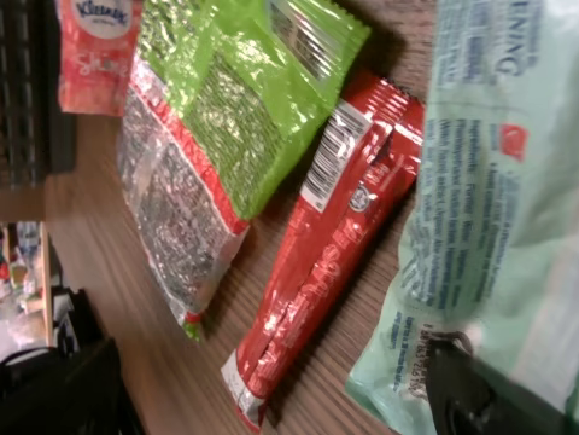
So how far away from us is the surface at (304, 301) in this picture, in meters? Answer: 0.132 meters
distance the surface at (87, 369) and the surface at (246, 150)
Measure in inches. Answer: 3.8 inches
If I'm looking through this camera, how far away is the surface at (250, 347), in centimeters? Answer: 15.6 centimeters
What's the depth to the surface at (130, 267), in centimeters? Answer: 33.1 centimeters
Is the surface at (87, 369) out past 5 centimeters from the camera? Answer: yes
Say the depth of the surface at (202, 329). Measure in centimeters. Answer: 22.6 centimeters
